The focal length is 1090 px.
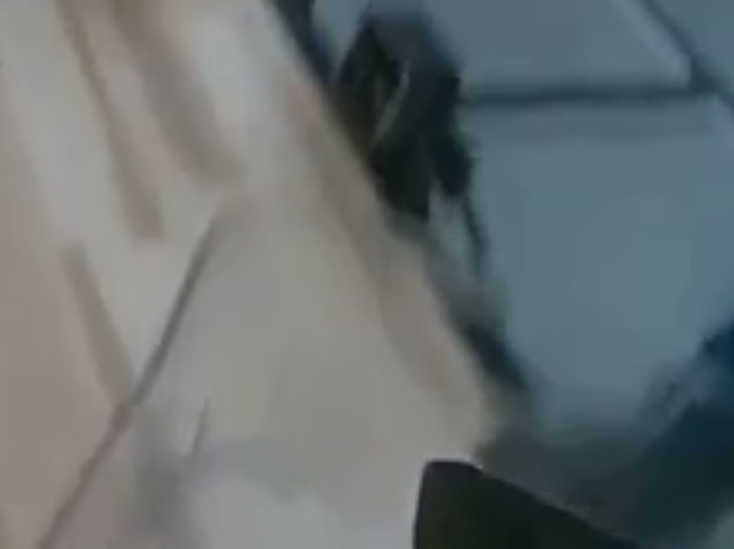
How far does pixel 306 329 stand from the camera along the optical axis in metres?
0.41

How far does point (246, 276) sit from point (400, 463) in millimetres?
92

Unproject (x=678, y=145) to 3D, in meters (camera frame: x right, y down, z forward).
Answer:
(0.528, -0.225, 2.096)

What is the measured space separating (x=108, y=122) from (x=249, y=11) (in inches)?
4.62

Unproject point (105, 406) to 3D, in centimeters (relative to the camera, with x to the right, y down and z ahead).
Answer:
(-8.8, 4.4, 35.6)

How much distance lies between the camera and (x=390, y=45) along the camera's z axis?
1.507 feet

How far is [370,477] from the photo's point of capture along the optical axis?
377mm

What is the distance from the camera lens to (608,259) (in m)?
1.82

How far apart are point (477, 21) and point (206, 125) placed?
5.776ft

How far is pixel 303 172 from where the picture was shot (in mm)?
468

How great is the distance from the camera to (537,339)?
1646 mm

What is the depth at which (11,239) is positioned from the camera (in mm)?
389

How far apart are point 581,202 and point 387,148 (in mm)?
1465

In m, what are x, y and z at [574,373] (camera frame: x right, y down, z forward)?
(0.278, 0.140, 1.625)

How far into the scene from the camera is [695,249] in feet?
6.26

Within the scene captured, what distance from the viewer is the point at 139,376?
37.0 centimetres
